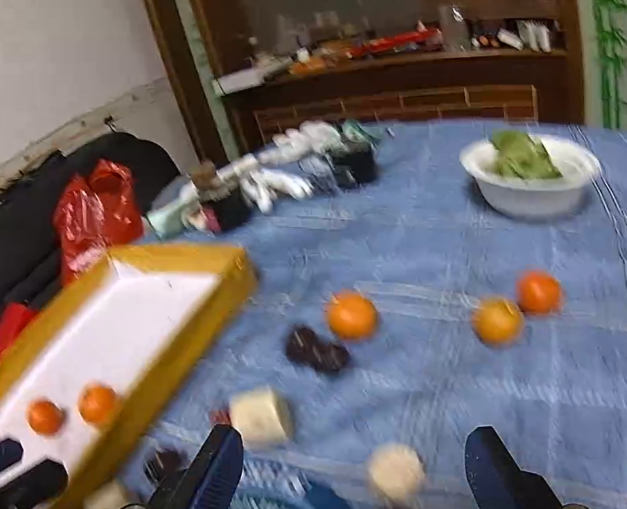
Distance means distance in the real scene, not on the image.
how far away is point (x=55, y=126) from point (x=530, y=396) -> 176.2 centimeters
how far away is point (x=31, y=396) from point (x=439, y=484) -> 40.6 centimeters
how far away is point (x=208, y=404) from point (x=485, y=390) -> 19.0 centimeters
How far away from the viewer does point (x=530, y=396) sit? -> Roughly 21.8 centimeters from the viewpoint.
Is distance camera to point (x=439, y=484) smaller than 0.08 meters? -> no
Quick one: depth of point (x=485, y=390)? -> That's 23.3 centimeters.
